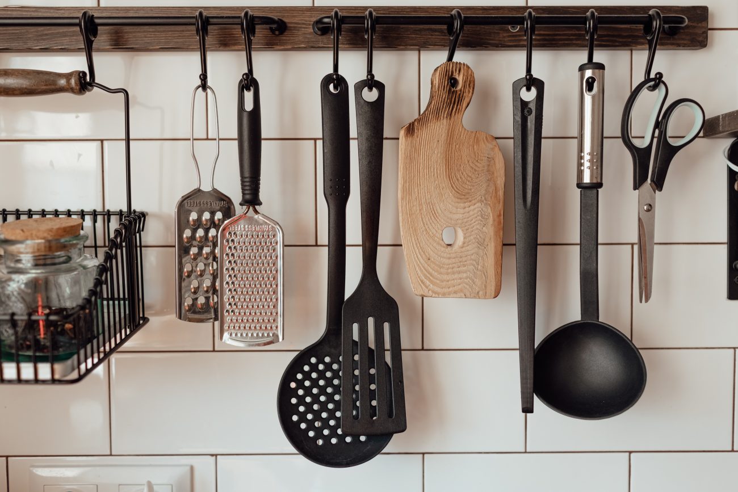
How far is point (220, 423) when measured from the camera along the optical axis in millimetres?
791

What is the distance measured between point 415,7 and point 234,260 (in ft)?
1.35

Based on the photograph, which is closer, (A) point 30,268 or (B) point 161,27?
(A) point 30,268

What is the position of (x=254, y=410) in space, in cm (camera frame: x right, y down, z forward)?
(-16, 23, 79)

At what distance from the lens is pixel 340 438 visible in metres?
0.75

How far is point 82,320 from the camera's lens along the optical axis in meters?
0.57

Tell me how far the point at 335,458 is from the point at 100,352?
32 cm

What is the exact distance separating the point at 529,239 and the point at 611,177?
0.58ft

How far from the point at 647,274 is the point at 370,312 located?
13.9 inches

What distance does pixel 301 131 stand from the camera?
2.52 ft

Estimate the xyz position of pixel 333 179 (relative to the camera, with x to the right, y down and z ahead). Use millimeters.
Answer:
(-44, -83, 703)

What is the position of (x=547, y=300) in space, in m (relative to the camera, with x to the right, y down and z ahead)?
(0.25, 0.08, 0.79)

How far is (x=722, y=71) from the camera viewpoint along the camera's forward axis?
77cm

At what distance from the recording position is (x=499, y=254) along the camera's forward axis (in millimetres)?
718

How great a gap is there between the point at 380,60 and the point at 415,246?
0.85 feet

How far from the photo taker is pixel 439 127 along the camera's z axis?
0.71 meters

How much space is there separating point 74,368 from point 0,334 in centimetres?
8

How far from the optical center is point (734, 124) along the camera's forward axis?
27.5 inches

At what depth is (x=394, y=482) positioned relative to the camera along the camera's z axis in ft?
2.62

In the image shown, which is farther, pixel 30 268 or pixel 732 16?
pixel 732 16
